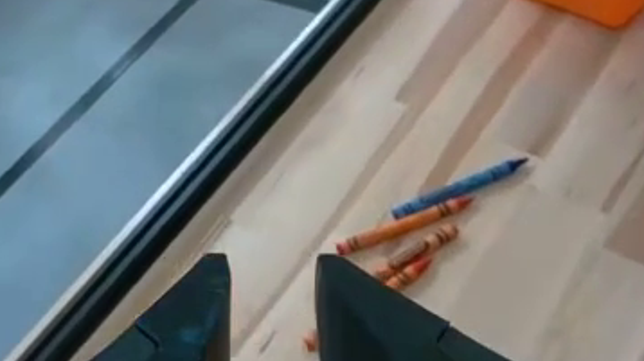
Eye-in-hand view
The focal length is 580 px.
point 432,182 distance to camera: 41cm
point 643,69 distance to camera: 43cm
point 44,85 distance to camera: 206cm
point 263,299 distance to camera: 38cm
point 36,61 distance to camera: 216cm
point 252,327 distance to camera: 37cm
